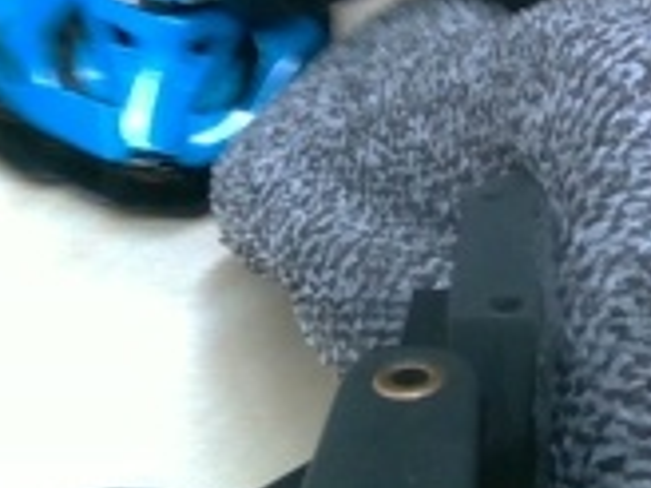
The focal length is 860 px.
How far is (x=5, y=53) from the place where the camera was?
6.58 inches

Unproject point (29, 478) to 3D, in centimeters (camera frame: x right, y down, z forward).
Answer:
(-4.7, 3.8, 15.8)

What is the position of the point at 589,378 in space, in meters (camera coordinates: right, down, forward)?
(0.024, 0.012, 0.076)

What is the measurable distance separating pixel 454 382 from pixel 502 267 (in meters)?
0.01

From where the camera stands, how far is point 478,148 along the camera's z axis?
97 millimetres

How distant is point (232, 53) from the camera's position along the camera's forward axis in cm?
17.7

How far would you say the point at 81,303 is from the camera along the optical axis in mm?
172

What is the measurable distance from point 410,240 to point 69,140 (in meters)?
0.09

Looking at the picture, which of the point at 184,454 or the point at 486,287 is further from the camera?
the point at 184,454

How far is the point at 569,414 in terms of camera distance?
7.7 cm

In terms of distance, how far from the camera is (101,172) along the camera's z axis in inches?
6.74

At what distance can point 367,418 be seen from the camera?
0.206 feet

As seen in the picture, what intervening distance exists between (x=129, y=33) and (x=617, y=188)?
0.385ft

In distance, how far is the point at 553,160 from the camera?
0.09 meters

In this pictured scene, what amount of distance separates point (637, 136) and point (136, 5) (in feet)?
0.39

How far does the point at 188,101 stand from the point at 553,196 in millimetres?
101

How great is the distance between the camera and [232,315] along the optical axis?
0.17 m

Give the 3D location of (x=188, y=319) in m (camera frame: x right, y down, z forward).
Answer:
(-0.025, 0.014, 0.174)
